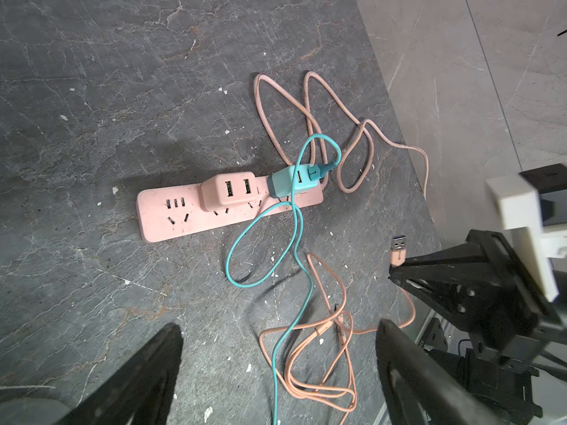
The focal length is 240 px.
Aligning the claw with the pink charger near x=228, y=192 in the gripper's frame takes 43 mm left and 3 mm up.
The forward offset of the pink charger near x=228, y=192 from the gripper's fingertips along the approach axis is 126 mm.
